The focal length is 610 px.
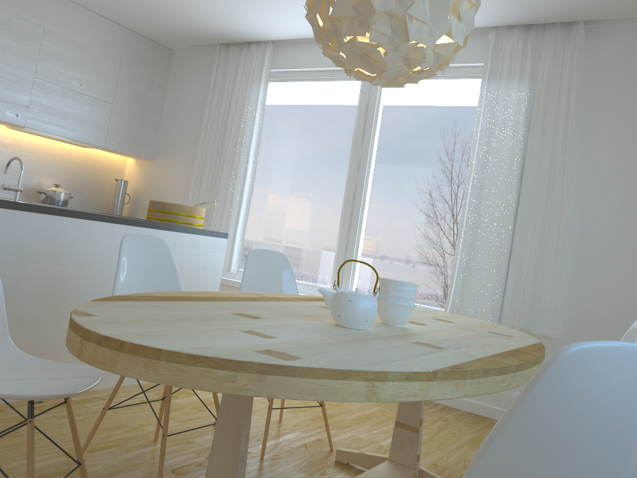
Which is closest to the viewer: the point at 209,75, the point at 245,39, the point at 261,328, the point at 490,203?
the point at 261,328

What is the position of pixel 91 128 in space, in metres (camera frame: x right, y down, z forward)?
(-2.06, -1.00, 5.42)

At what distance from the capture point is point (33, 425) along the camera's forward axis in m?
1.65

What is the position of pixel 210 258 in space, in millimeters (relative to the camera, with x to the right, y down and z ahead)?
(-715, 127, 4029)

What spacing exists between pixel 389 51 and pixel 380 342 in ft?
3.18

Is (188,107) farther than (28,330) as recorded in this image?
Yes

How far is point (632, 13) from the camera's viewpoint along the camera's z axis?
3.72 metres

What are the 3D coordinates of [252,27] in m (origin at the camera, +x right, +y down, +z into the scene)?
(-0.56, -1.80, 5.03)

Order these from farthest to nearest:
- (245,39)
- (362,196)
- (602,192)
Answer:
1. (245,39)
2. (362,196)
3. (602,192)

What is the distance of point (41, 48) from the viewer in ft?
16.1

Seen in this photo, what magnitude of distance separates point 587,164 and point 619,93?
50 centimetres

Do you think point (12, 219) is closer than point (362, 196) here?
Yes

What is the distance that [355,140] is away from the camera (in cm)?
495

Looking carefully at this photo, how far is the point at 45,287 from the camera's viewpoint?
3.03 meters

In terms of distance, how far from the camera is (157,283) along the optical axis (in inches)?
105

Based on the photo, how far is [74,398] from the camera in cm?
318

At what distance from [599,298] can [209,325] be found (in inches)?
122

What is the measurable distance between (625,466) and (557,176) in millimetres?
3362

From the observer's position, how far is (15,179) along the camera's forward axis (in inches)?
209

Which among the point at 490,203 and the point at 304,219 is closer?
the point at 490,203

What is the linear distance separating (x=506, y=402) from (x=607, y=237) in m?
1.26

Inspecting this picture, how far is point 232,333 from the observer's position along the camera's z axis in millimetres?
1478

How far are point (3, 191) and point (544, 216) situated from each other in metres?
4.41
